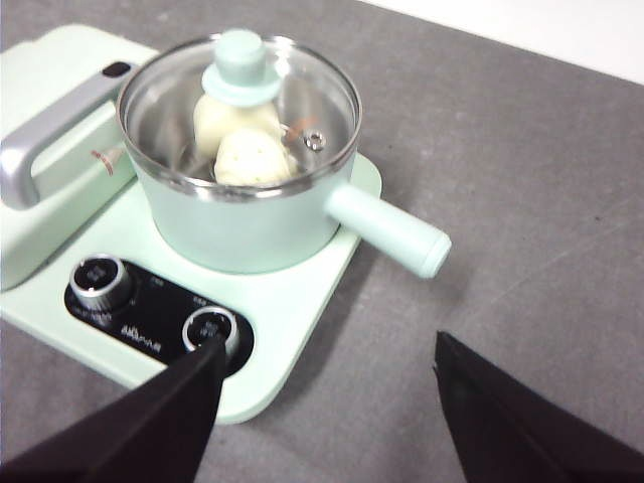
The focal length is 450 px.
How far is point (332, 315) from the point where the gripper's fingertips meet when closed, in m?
0.26

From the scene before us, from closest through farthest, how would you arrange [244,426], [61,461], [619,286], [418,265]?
[61,461], [418,265], [244,426], [619,286]

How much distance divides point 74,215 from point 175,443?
11.16 inches

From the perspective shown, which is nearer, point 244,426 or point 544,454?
point 544,454

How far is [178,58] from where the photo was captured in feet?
1.06

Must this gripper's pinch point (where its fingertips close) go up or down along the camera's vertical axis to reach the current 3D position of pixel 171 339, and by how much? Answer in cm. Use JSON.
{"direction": "down", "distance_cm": 3.4}

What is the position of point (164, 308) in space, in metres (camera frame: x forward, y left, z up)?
(0.304, 0.110, -0.046)

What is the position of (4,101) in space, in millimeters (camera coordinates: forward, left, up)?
(366, 263, 112)

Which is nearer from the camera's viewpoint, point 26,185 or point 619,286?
point 26,185

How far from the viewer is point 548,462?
6.9 cm

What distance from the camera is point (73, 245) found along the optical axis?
0.33 meters

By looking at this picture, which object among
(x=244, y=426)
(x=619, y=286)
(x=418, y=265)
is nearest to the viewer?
(x=418, y=265)

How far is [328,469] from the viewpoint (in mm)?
307

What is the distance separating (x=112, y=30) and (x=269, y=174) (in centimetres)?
46.1

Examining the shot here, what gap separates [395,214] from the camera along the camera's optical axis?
0.29 meters

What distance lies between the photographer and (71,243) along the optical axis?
328mm

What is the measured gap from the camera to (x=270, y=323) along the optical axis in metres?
0.31

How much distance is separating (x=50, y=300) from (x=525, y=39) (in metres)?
0.67

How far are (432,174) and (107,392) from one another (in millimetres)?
362

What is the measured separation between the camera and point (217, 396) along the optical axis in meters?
0.11

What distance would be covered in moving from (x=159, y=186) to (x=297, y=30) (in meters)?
0.45

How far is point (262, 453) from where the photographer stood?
0.31 metres

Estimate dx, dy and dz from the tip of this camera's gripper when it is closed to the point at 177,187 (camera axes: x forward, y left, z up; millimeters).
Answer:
(144, 91, 61)

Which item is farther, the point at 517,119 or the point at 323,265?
the point at 517,119

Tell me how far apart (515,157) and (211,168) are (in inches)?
13.73

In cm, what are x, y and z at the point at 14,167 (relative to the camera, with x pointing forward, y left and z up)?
(28.5, 19.7, 4.5)

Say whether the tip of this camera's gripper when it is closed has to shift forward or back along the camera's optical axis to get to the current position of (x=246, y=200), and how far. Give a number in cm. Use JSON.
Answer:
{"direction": "forward", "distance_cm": 14.5}
